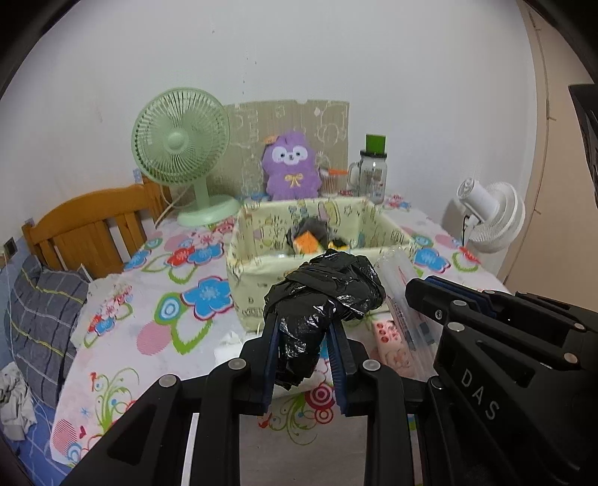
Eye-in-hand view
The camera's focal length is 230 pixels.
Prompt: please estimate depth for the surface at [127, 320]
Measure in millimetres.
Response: Approximately 261 mm.

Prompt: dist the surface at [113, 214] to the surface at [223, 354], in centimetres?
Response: Approximately 72.6 cm.

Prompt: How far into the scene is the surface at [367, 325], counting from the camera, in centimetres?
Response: Approximately 26.0 cm.

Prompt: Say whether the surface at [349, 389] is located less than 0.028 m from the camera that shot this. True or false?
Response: False.

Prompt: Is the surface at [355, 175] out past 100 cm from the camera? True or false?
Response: False.

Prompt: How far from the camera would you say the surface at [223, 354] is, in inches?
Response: Approximately 7.9 in.

